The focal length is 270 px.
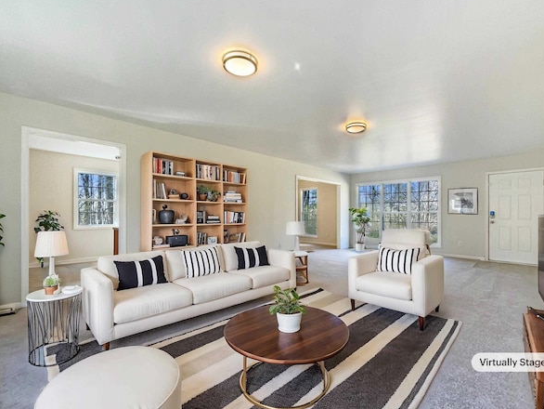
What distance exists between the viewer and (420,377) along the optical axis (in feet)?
5.93

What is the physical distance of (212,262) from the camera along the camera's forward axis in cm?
320

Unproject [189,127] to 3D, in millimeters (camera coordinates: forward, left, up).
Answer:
(4231, 1267, 1191)

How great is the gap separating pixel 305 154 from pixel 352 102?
2865 millimetres

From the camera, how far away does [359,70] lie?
2.39 meters

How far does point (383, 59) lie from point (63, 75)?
9.79ft

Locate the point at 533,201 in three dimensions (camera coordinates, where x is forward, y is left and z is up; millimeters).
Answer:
(5429, -5437, 71)

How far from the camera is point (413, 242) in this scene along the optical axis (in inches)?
133

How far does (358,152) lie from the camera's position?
18.4 ft

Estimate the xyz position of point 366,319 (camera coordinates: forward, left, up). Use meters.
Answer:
(2.78, -0.98, -1.19)

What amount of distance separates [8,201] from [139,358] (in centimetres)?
305

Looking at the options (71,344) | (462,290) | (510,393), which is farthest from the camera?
(462,290)

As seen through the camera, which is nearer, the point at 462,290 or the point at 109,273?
the point at 109,273

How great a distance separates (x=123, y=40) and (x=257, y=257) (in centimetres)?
261

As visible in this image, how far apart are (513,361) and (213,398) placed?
2.22m

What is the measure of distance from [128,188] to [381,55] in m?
3.67

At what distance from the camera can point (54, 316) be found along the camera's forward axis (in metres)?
2.55

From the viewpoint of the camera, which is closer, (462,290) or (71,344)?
(71,344)

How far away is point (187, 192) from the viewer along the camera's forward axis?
14.9 feet

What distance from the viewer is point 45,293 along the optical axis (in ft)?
7.60

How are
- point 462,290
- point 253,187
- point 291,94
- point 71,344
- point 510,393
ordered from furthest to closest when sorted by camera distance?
point 253,187 → point 462,290 → point 291,94 → point 71,344 → point 510,393

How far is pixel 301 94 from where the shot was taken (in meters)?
2.92
